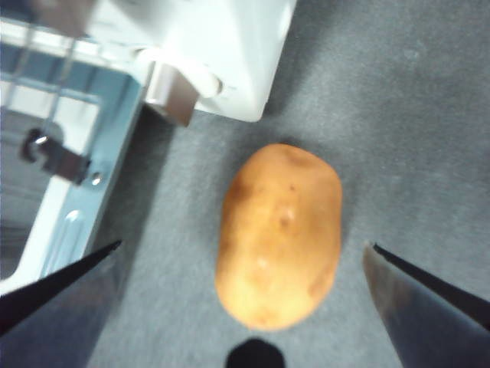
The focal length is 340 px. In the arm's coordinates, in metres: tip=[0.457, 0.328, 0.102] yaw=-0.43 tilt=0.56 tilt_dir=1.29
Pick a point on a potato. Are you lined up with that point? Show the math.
Potato: pixel (280, 232)
Going straight down, the gripper lands at: (256, 248)
Gap right in the picture ≈ 0.012 m
Gap up in the picture ≈ 0.008 m
Picture right, in the arm's axes = (cos(yaw), sin(yaw)) = (cos(-0.43), sin(-0.43)) = (0.909, -0.417)
Picture up, in the arm's axes = (-sin(yaw), cos(yaw)) = (0.417, 0.909)
Move = gap right · picture right + gap up · picture up = 0.012 · (0.909, -0.417) + 0.008 · (0.417, 0.909) = (0.014, 0.002) m
New position = tip + move = (0.457, 0.328) + (0.014, 0.002) = (0.471, 0.330) m
Distance to move = √(0.014² + 0.002²) = 0.014 m
Lined up (within 0.02 m)? 0.014 < 0.02, so yes
